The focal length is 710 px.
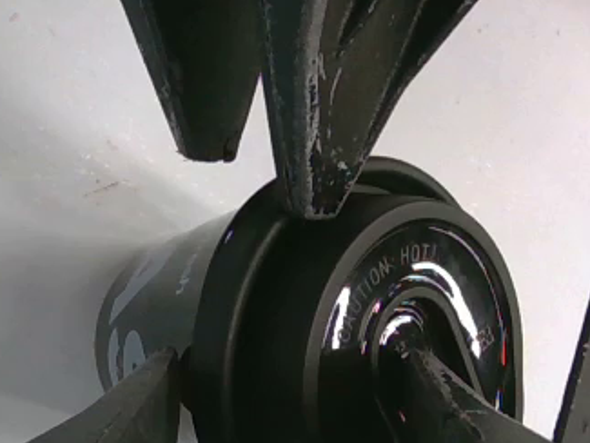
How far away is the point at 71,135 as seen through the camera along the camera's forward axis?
0.222m

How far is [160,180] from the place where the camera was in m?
0.237

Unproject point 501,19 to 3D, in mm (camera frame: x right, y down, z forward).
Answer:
(100, -97, 351)

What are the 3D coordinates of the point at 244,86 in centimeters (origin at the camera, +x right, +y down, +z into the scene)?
(-1.0, -2.5, 13.7)

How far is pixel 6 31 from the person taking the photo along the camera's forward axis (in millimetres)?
214

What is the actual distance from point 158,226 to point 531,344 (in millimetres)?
202

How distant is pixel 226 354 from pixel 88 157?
0.116 m

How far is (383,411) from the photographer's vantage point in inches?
5.58

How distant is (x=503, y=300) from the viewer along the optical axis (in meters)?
0.168

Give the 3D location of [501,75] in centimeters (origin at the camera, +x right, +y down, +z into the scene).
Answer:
(9.9, -7.0, 34.8)

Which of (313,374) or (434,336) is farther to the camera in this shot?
(434,336)

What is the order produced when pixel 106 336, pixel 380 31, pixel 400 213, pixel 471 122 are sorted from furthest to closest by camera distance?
pixel 471 122
pixel 106 336
pixel 400 213
pixel 380 31

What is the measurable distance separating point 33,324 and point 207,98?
110mm

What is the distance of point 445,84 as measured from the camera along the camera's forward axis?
323 millimetres

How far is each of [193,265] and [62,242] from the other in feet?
0.241

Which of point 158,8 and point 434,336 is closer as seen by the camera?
point 158,8

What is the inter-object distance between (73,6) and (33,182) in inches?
2.26

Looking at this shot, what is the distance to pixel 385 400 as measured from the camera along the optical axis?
0.142 metres

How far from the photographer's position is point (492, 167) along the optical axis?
0.337 meters

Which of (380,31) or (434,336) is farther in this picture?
(434,336)

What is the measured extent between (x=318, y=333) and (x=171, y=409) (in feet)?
0.107

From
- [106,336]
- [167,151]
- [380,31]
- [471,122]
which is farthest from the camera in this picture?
[471,122]

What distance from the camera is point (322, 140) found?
0.381 feet
